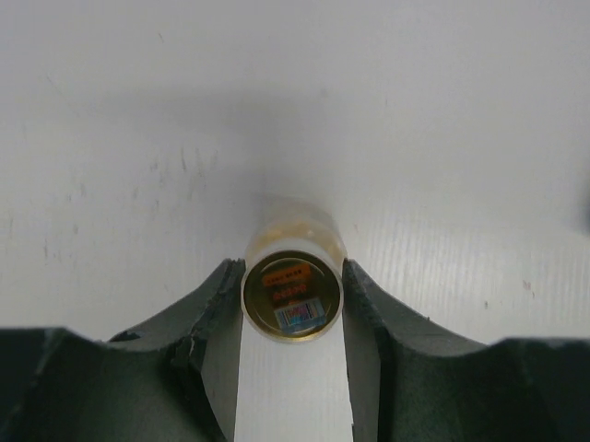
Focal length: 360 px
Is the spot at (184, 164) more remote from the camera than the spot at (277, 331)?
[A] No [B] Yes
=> [B]
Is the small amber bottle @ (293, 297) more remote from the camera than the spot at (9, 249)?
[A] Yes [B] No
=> [B]
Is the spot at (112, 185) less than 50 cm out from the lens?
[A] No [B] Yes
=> [B]
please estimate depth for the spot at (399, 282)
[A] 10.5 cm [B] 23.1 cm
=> [B]
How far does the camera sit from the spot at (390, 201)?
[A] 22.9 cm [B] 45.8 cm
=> [A]
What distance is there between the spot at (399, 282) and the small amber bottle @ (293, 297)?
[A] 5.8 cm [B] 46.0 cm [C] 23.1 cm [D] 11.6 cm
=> [D]
